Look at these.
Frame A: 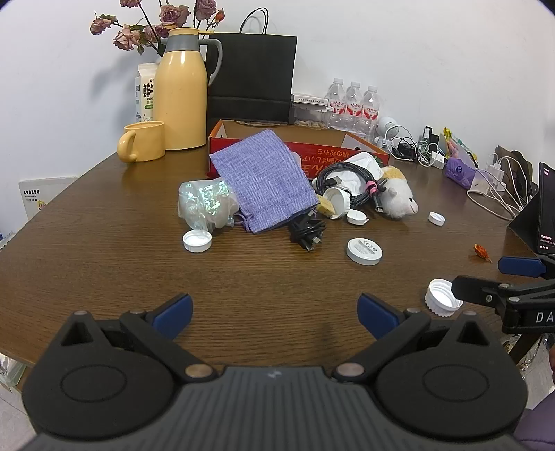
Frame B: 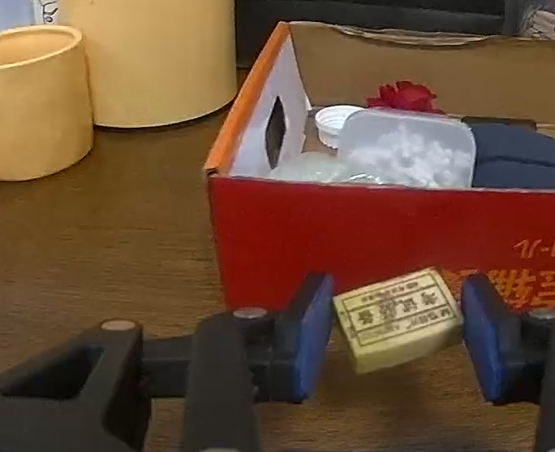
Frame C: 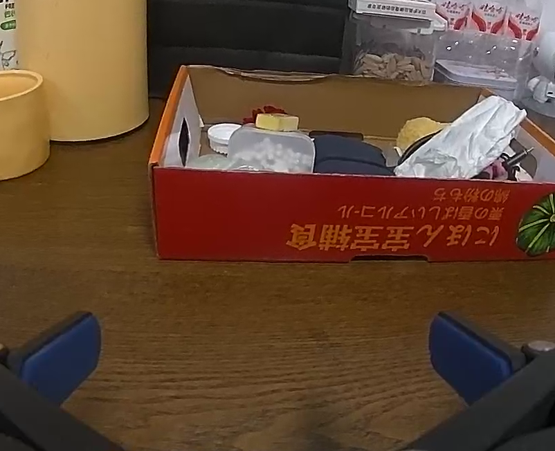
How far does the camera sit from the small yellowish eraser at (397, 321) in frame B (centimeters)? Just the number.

14.2

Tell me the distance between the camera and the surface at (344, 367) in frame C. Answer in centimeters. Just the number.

27.5

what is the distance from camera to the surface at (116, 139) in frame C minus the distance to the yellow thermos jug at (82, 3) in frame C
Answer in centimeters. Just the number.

7.7

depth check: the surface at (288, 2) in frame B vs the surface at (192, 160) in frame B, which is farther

surface at (288, 2) in frame B

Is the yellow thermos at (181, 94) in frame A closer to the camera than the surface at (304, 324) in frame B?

no

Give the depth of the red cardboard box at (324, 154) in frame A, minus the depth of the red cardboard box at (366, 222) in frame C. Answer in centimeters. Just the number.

9.2

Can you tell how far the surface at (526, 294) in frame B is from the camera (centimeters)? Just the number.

23.3

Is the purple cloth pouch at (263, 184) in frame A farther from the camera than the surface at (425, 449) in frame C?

yes

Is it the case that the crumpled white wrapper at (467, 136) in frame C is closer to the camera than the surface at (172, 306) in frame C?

no

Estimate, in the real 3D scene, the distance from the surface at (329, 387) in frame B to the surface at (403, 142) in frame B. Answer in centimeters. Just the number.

12.1

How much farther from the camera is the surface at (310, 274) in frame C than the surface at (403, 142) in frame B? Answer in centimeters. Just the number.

6.5

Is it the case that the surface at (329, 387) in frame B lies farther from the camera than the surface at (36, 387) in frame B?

yes

